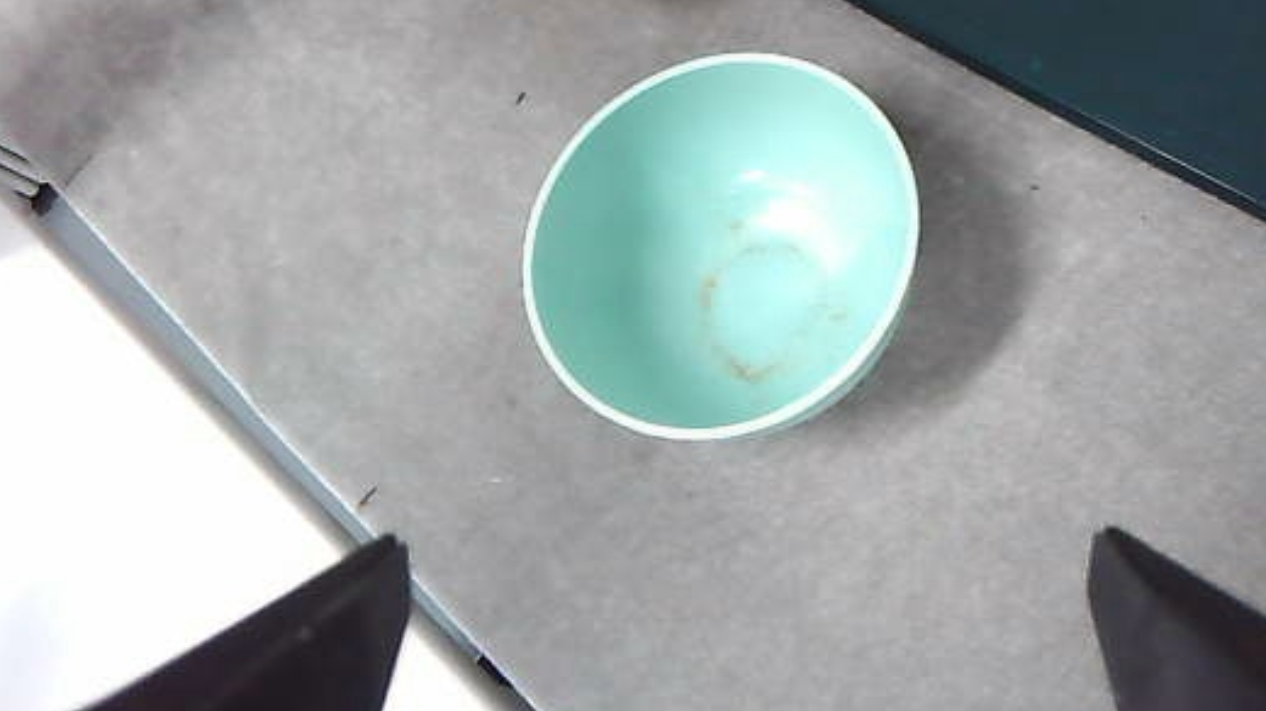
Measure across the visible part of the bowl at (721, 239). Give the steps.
Physical span ~ 11.6 cm
Edges: (720, 57), (720, 437)
Span in pixels = 437 - 57 = 380 px
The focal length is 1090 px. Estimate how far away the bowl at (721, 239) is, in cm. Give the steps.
Depth = focal length * physical span / span in pixels = 1090 * 11.6 / 380 = 33.3 cm
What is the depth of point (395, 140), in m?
0.434
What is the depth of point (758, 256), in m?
0.368
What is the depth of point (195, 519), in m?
0.400
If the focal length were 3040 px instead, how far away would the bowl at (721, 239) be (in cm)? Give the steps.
Depth = focal length * physical span / span in pixels = 3040 * 11.6 / 380 = 92.8 cm
